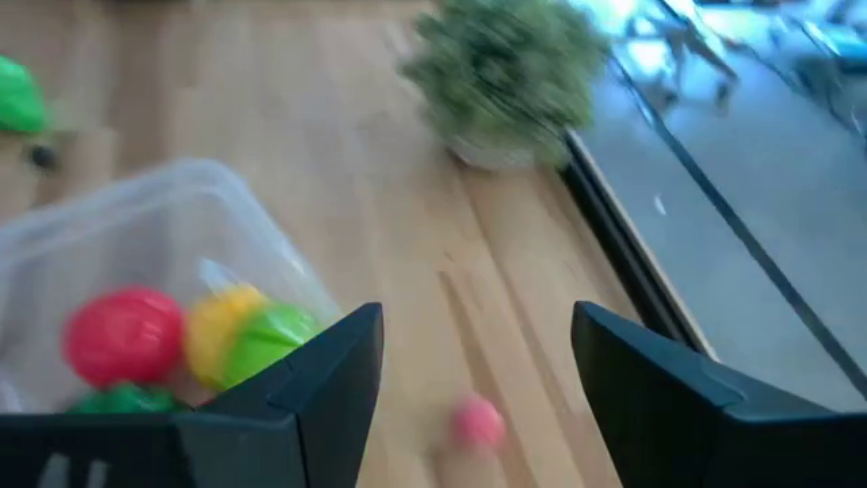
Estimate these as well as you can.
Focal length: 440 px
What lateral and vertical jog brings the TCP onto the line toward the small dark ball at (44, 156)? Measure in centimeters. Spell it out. thirty centimetres left and one centimetre up
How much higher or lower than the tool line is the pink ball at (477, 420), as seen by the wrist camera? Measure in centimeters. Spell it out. twelve centimetres down
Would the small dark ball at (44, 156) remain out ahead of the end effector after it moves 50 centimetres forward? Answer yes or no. no
